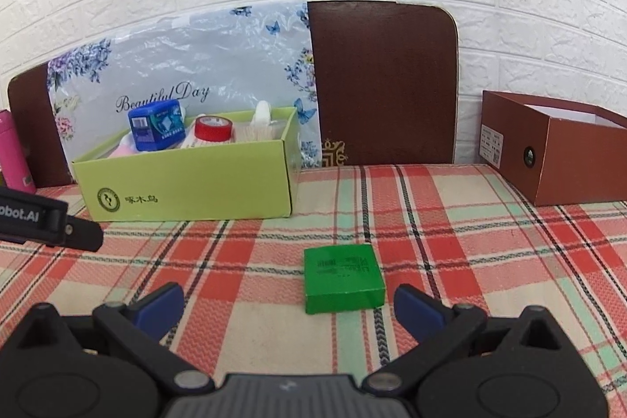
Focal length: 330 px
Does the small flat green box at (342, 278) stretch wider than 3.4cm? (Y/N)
Y
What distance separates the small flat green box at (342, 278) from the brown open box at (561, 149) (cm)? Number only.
29.8
